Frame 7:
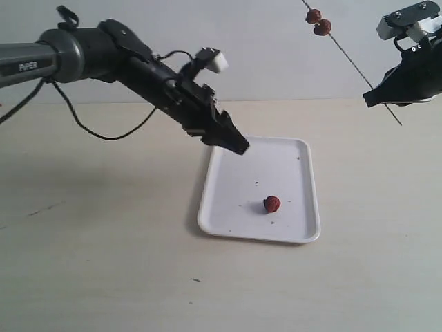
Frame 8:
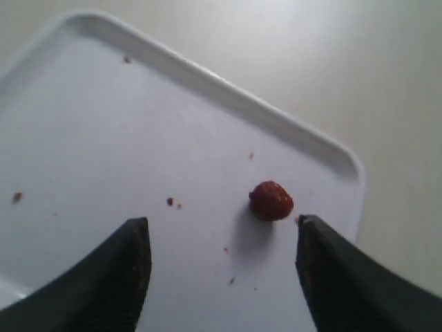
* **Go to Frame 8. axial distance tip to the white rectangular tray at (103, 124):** 12.0 centimetres
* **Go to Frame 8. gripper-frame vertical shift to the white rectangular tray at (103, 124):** up: 0.7 centimetres
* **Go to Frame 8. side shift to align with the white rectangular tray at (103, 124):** left: 7.9 centimetres
